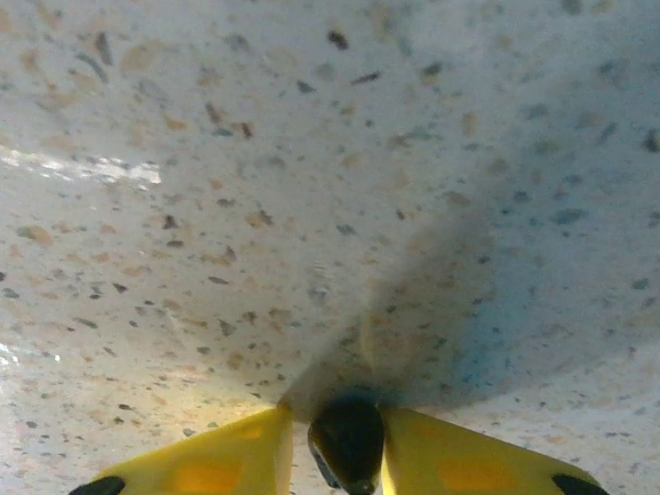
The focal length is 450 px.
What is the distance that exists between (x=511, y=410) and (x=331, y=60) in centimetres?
7.8

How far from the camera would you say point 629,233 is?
0.208 ft

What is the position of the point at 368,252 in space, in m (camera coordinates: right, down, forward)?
(0.005, 0.001, 0.064)

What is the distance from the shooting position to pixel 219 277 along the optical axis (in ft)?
0.22

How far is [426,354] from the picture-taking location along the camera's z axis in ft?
0.26

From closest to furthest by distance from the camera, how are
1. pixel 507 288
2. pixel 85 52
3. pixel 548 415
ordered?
pixel 85 52 → pixel 507 288 → pixel 548 415

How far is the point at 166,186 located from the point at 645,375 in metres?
0.09

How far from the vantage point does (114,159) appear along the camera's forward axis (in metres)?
0.05

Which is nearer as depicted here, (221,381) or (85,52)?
(85,52)

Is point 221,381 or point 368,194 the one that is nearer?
point 368,194

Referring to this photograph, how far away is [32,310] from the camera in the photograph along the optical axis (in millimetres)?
69

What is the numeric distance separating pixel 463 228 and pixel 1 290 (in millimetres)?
69

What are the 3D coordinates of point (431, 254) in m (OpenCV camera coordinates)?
(0.015, 0.001, 0.065)

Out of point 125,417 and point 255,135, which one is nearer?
point 255,135

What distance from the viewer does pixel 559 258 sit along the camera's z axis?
0.216 feet

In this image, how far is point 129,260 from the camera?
0.208 feet

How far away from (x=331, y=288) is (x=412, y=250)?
1.4 centimetres

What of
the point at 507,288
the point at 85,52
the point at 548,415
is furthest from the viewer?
the point at 548,415

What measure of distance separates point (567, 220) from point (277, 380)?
0.180ft

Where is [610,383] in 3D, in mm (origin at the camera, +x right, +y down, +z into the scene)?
(55, 27, 86)

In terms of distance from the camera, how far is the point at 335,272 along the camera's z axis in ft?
0.22

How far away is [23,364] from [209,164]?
55 mm

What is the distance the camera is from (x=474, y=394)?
0.09m
